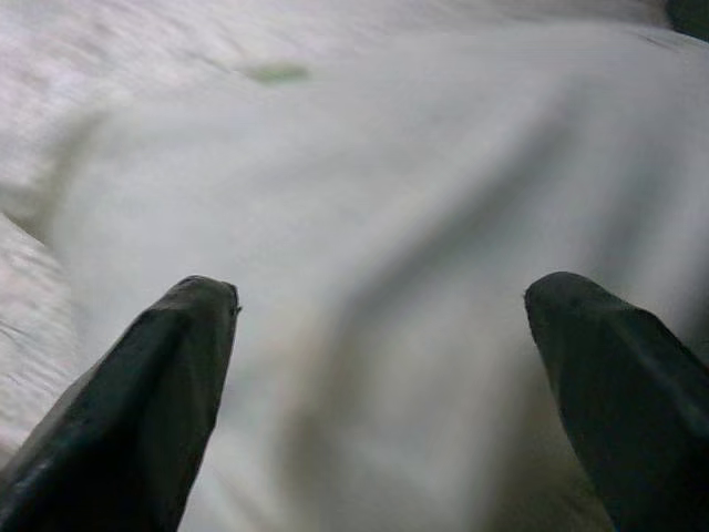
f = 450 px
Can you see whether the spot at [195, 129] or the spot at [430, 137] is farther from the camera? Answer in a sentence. Between the spot at [195, 129] and the spot at [430, 137], the greater distance from the camera belongs to the spot at [195, 129].
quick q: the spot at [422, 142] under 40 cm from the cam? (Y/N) Y.
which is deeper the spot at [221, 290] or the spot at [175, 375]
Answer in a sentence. Of the pair the spot at [221, 290] and the spot at [175, 375], the one farther out is the spot at [221, 290].
